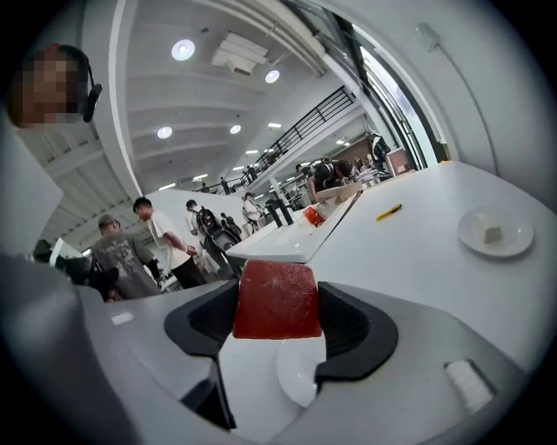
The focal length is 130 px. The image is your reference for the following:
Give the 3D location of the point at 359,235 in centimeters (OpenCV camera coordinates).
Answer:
(24.3, 5.2, 36.1)

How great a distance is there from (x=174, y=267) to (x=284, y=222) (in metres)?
1.442

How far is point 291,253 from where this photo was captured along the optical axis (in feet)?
1.364

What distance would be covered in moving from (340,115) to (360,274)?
20.068 ft

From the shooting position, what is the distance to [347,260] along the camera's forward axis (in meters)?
0.289

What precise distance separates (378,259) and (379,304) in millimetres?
247

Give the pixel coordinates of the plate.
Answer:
(299, 372)

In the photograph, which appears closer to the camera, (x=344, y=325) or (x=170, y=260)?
(x=344, y=325)

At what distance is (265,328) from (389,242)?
0.328 m

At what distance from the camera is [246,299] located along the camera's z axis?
81mm

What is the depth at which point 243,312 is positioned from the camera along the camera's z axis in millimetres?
76

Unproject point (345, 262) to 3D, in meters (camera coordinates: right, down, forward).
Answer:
(0.160, 0.104, 0.286)

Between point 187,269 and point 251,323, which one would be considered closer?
point 251,323

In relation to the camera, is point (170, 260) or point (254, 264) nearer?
point (254, 264)

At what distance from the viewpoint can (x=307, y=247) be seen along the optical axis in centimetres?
40.0

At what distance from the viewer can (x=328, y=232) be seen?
477 mm

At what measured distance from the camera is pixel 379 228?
1.093ft

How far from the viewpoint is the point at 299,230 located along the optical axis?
2.419 feet
